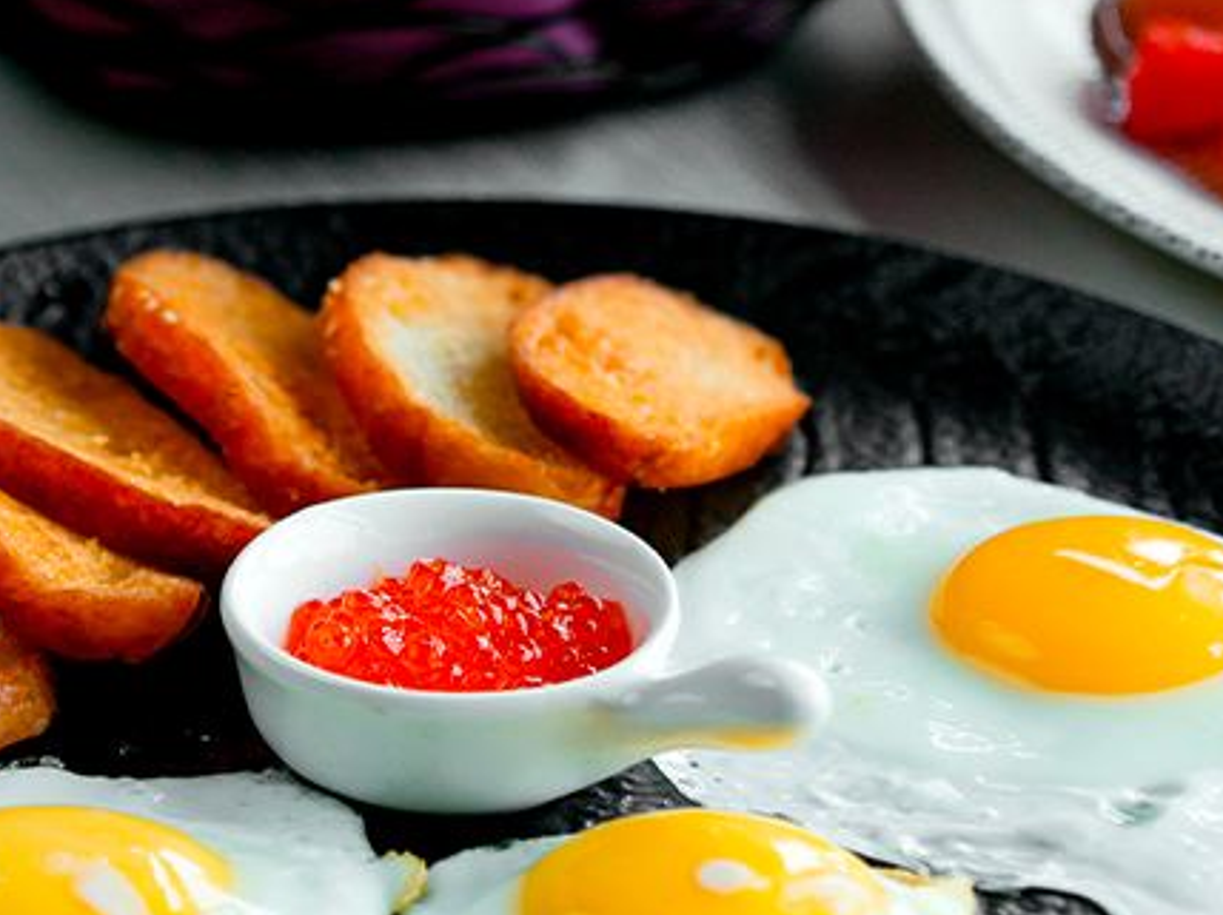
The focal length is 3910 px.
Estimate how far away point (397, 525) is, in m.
0.57
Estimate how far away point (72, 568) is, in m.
0.57
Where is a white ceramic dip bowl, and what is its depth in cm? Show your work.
Position in the image: (511, 716)
Edge pixels: (226, 625), (825, 705)
Span in the image = √((825 - 226)² + (705 - 625)²) = 604 px
Physical span ≈ 8.2 cm
Distance from the camera = focal length × physical span / span in the image = 3910 × 8.2 / 604 = 53.1 cm
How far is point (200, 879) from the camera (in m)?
0.51
